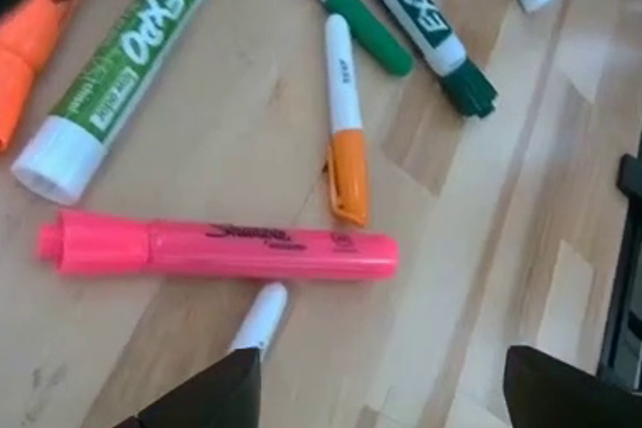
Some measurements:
On the horizontal interval spanning the centers of the orange-capped white marker @ [344, 125] and the green-and-white dry-erase marker @ [117, 78], which end, left or right, is the green-and-white dry-erase marker @ [117, 78] at?
Answer:
left
Which direction, right or left, should a viewer glance to move from the green-and-white dry-erase marker @ [117, 78] over to the orange-capped white marker @ [344, 125] in this picture?
Answer:
right
